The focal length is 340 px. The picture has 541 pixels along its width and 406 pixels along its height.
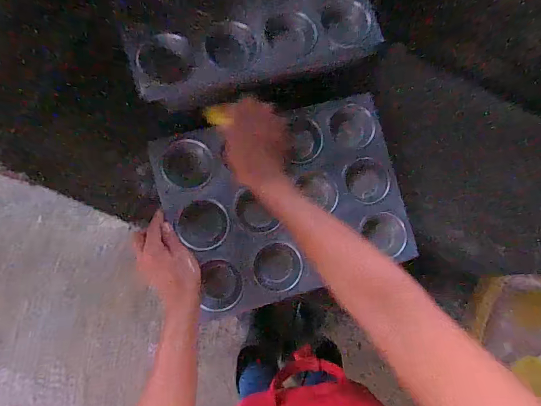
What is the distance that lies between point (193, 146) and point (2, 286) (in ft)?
3.660

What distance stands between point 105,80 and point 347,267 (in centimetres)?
38.5

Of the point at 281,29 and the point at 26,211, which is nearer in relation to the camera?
the point at 281,29

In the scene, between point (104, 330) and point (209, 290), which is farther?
point (104, 330)

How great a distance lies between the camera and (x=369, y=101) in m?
0.495

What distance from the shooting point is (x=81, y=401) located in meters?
1.173

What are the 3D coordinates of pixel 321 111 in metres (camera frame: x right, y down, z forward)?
(0.076, -0.134, 0.487)

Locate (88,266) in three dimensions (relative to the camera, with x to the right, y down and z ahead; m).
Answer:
(-0.631, 0.222, 1.232)

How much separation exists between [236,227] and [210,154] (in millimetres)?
109

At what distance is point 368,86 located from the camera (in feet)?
1.603

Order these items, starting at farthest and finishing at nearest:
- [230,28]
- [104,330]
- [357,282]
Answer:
[104,330] > [230,28] > [357,282]

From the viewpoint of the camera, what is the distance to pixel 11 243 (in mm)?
1218

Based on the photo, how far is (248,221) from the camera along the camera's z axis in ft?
1.593

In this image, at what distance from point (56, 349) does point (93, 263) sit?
29.7 cm

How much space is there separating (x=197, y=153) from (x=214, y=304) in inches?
8.25

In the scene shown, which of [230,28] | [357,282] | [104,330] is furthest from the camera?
[104,330]

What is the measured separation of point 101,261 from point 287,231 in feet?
3.255

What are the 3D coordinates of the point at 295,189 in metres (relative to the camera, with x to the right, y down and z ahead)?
(0.037, -0.019, 0.482)

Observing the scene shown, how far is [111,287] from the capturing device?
1.242 m

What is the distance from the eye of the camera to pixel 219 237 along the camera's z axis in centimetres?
48.3

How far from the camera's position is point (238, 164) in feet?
1.582

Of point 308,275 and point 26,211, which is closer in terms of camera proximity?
point 308,275

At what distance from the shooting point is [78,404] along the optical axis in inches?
46.17
